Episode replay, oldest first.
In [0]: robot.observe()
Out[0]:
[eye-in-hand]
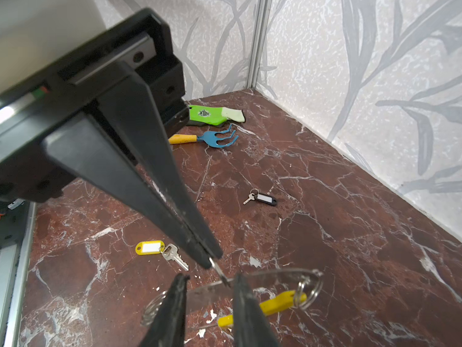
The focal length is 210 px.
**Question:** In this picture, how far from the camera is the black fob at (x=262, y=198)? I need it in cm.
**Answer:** ~43.1 centimetres

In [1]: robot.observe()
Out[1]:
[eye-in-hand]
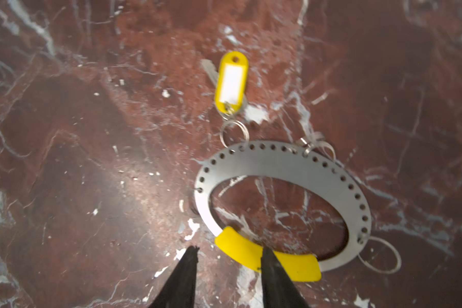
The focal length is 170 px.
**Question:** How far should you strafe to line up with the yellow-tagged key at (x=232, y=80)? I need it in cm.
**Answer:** Right by 0.6 centimetres

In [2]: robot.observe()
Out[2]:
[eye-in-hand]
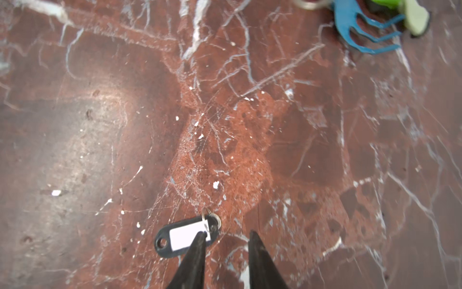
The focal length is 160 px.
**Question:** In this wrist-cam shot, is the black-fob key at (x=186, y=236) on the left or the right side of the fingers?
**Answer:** Left

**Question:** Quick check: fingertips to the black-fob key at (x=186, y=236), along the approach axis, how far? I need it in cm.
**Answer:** ~2.4 centimetres

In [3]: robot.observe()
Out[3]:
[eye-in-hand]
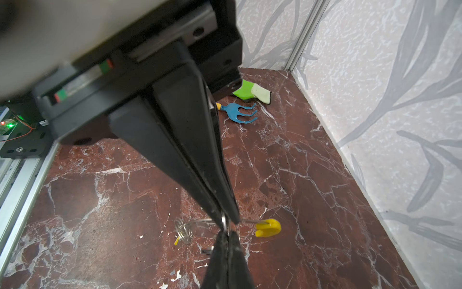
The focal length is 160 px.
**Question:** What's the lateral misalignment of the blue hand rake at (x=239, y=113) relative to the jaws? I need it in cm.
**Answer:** Right by 5.0 centimetres

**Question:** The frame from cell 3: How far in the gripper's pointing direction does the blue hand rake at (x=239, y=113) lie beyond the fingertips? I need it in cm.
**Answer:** ~41.6 centimetres

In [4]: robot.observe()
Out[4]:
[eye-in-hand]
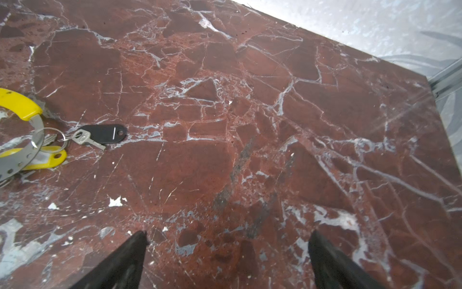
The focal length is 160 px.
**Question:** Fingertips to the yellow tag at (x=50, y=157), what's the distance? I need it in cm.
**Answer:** ~18.3 centimetres

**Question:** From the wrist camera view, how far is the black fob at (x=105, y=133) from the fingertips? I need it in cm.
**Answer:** ~16.5 centimetres

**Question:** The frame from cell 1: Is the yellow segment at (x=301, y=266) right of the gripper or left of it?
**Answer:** Right

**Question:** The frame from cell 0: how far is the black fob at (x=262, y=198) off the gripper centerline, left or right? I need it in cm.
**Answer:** Right by 11.9 centimetres

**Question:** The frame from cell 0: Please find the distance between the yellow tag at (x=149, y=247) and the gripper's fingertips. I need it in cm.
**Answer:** ~29.1 centimetres

